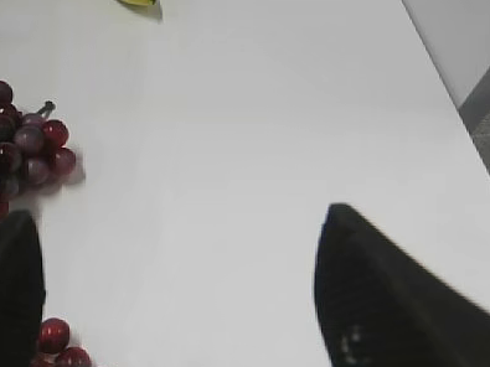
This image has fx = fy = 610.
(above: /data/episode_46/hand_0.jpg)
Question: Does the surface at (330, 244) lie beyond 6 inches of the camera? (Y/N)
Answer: N

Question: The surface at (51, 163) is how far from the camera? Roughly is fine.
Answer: 15 inches

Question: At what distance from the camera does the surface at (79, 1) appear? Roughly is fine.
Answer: 19 inches

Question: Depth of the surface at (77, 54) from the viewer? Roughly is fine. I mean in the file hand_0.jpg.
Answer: 18 inches

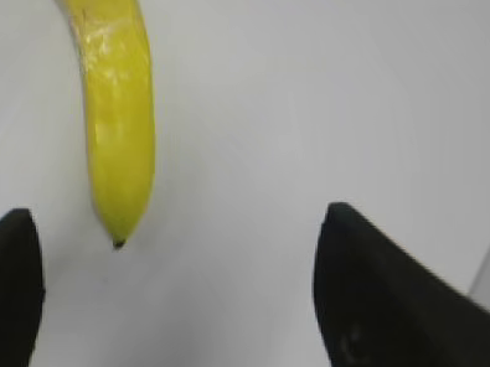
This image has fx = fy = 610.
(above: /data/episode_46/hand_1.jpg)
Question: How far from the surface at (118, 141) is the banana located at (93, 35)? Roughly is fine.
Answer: 2 inches

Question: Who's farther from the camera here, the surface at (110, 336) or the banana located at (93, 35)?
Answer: The surface at (110, 336)

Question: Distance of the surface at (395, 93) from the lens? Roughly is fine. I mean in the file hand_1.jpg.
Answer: 14 inches

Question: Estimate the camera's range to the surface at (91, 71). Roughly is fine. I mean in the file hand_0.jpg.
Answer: 17 inches

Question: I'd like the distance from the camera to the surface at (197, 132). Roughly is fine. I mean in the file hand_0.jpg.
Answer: 17 inches

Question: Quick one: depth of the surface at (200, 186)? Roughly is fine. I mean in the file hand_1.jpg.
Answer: 13 inches

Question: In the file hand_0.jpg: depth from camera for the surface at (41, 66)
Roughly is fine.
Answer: 17 inches

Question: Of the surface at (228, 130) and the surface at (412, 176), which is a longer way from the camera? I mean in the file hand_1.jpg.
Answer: The surface at (412, 176)

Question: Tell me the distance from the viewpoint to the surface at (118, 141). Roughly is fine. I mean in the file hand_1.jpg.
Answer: 11 inches

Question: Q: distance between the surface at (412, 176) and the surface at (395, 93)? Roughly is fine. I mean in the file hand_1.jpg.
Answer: 2 inches

